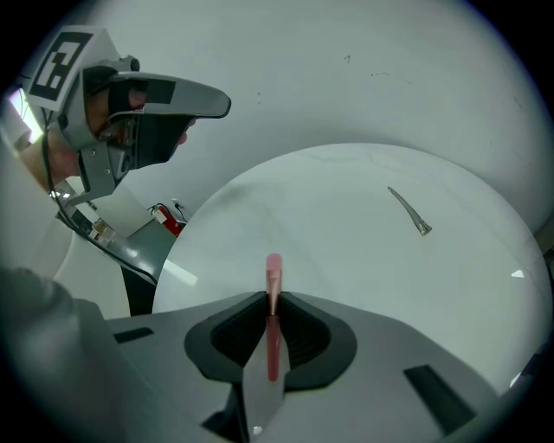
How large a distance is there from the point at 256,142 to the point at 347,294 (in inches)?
18.64

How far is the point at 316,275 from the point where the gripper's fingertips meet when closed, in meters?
0.05

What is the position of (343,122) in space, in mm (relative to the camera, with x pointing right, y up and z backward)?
(184, 281, -279)

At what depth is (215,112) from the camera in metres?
0.09

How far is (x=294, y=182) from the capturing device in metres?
0.22

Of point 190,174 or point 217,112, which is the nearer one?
point 217,112

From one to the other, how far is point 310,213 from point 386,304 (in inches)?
5.35

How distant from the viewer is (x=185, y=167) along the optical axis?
54.6 cm

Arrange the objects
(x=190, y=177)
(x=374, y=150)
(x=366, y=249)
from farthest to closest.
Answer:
(x=190, y=177) → (x=374, y=150) → (x=366, y=249)

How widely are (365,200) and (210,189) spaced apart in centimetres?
66.0

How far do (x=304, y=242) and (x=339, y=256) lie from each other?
43 millimetres

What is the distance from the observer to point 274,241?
0.16 metres

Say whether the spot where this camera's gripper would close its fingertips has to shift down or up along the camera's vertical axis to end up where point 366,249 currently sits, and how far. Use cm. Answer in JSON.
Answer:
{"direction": "up", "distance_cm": 2.7}

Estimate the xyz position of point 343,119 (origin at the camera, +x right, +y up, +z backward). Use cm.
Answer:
(18.3, 28.5, -27.4)

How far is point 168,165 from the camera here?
564 millimetres

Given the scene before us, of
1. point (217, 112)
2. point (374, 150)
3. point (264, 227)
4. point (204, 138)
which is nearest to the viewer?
point (217, 112)

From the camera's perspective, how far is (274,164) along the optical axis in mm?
281

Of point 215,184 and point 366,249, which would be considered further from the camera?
point 215,184

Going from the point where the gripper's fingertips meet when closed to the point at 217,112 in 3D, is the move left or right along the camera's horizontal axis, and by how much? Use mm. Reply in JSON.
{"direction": "left", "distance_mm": 44}

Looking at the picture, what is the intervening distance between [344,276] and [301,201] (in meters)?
0.12

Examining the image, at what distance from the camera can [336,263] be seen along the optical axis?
0.417 ft

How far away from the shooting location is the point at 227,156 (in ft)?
1.51

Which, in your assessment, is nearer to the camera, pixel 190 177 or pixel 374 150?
pixel 374 150

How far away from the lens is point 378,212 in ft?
0.49

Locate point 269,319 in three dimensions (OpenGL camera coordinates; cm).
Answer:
(-0.5, -8.3, -10.2)

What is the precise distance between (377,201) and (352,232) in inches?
2.85

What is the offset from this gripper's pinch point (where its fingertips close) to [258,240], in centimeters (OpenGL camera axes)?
(-1.5, 3.5, -6.0)
